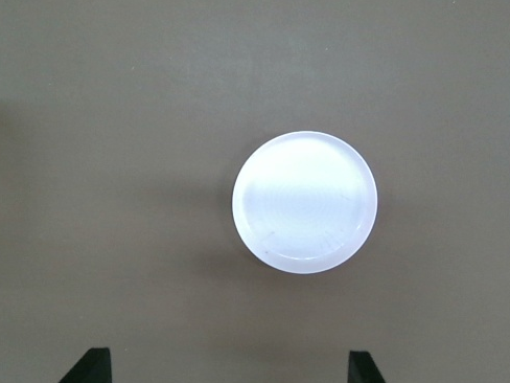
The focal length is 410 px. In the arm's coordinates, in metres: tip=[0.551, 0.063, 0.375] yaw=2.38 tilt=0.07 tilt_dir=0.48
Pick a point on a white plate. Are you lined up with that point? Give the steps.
White plate: at (305, 187)
Spot straight below the gripper: (256, 206)
Offset right in the image ≈ 0.064 m
Offset up in the image ≈ 0.024 m
Image right, in the arm's axes = (cos(yaw), sin(yaw)) = (cos(2.38), sin(2.38)) = (-0.724, 0.690)
Image up, in the arm's axes = (-sin(yaw), cos(yaw)) = (-0.690, -0.724)
Move = offset right × image right + offset up × image up = 0.064 × (-0.724, 0.690) + 0.024 × (-0.690, -0.724) = (-0.063, 0.027) m
Goal = tip + move = (0.551, 0.063) + (-0.063, 0.027) = (0.488, 0.090) m
Length of the move = √((-0.063)² + 0.027²) = 0.069 m
Lined up (within 0.02 m)? 0.069 ≥ 0.02, so no
